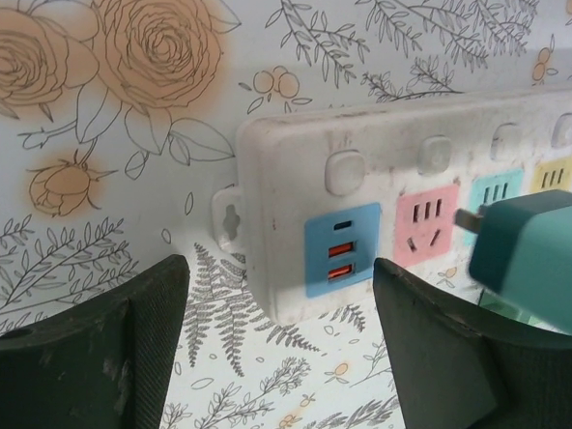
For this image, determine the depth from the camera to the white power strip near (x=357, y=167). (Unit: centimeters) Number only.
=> 13.6
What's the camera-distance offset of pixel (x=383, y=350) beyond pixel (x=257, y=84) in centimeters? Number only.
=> 9.0
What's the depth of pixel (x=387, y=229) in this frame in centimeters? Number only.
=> 15.4
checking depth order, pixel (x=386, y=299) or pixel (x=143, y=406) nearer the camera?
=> pixel (x=143, y=406)
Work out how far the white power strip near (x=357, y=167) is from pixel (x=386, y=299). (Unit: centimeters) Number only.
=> 4.7
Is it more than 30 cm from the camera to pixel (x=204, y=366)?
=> No.
